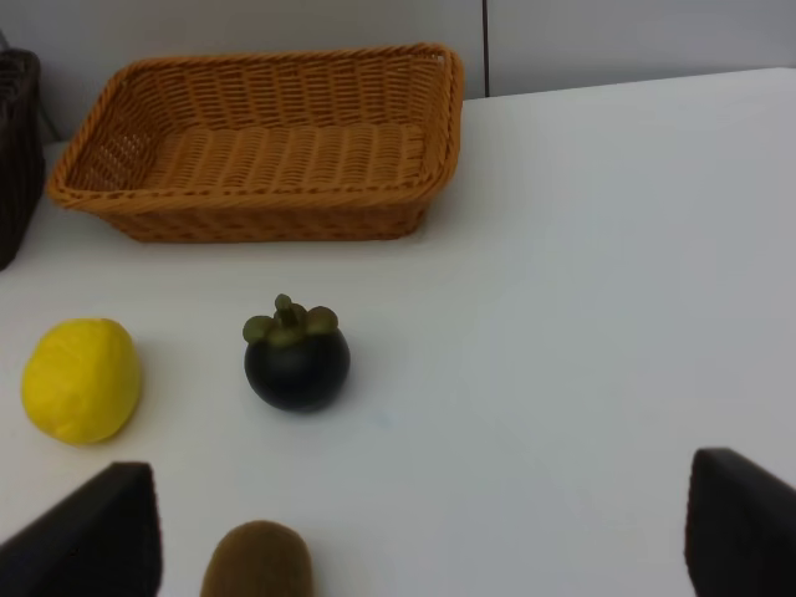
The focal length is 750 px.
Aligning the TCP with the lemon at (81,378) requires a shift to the left.
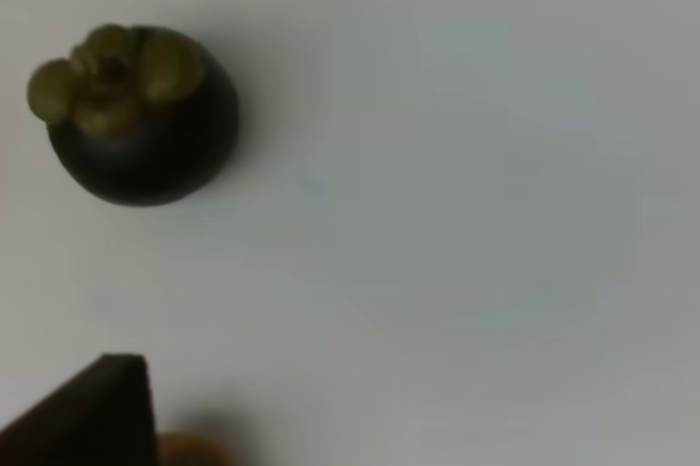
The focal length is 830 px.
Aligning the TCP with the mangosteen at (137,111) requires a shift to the left.
